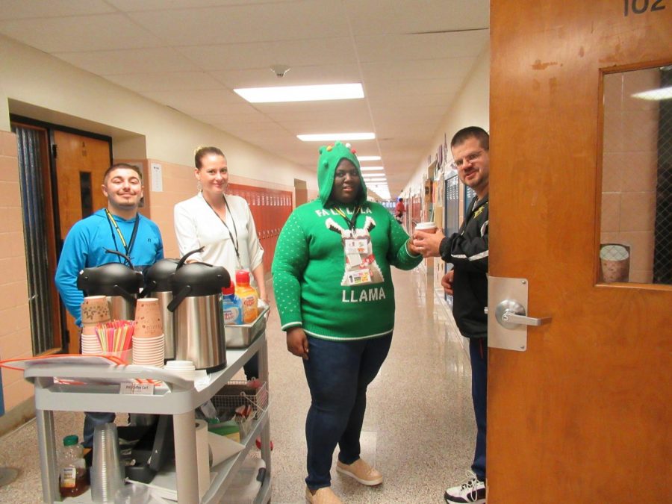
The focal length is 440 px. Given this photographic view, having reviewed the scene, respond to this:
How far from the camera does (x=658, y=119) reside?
3.84 ft

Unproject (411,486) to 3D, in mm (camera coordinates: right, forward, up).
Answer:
(357, 2053, -1104)

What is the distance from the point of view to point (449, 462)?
2.24m

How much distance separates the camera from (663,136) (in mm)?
1178

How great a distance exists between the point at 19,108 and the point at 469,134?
9.88ft

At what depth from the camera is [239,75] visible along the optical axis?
3.57 m

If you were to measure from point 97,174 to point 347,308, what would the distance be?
3.34 metres

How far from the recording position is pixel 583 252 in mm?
1086

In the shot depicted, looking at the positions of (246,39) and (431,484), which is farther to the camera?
(246,39)

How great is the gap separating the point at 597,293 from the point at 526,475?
1.74 feet

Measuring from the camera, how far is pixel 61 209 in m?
3.52

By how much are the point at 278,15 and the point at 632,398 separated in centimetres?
246

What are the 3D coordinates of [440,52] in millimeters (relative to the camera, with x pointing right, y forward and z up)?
(758, 3172, 1450)

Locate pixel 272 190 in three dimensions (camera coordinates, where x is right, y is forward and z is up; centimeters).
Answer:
(-119, 816, 115)

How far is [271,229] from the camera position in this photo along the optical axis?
800 cm

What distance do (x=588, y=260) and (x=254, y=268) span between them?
6.08 ft

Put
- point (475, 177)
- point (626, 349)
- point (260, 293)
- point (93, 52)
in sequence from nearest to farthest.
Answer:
point (626, 349) → point (475, 177) → point (260, 293) → point (93, 52)

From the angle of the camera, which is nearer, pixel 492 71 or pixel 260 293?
pixel 492 71

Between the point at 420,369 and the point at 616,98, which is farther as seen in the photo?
the point at 420,369

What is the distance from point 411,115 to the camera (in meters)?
5.29

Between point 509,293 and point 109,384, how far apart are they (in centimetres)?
109

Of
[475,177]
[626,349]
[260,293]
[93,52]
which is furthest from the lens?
[93,52]

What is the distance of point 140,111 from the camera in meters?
4.20
